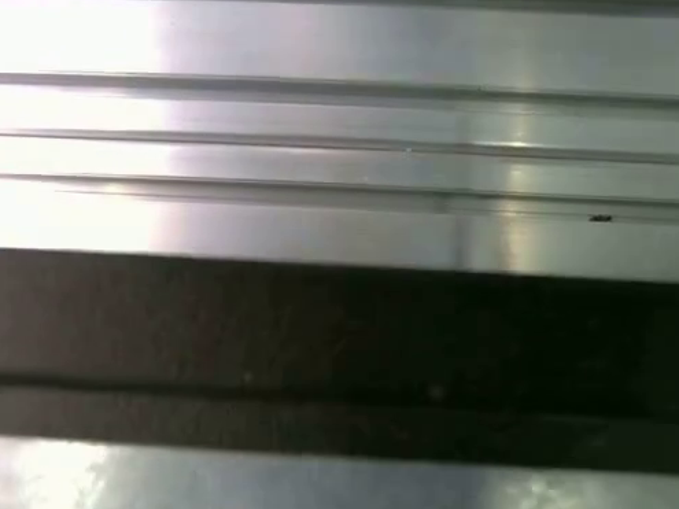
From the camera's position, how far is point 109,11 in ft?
0.69

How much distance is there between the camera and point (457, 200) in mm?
205

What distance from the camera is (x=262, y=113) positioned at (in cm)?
21.0

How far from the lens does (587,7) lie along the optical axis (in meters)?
0.22

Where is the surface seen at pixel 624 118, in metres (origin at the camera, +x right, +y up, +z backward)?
(0.107, 0.051, -0.214)

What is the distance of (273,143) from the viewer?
0.680 ft

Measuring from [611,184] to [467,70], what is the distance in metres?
0.07

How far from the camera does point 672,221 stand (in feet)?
0.67

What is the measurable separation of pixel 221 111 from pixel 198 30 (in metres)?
0.03

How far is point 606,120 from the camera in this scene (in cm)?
21.3

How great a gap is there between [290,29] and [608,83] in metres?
0.12

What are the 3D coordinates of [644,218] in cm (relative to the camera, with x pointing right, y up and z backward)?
(11.0, 1.3, -20.6)

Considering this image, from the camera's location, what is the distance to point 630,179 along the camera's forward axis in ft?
0.68

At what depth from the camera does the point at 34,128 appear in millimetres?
203

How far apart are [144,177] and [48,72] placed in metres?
0.06

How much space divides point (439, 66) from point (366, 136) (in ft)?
0.13

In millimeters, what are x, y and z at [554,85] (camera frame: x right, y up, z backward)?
(82, 64, -215)
